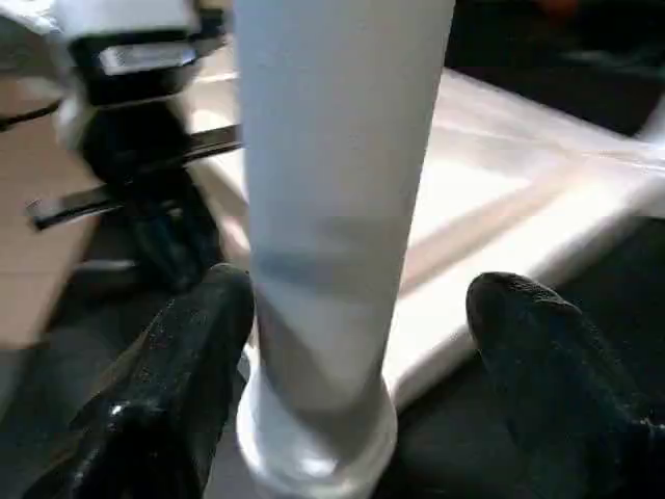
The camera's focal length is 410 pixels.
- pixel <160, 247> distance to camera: 20 cm
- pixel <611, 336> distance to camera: 17 cm
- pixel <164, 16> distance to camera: 16 cm
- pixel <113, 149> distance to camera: 21 cm
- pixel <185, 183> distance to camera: 22 cm
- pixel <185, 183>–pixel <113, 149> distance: 4 cm
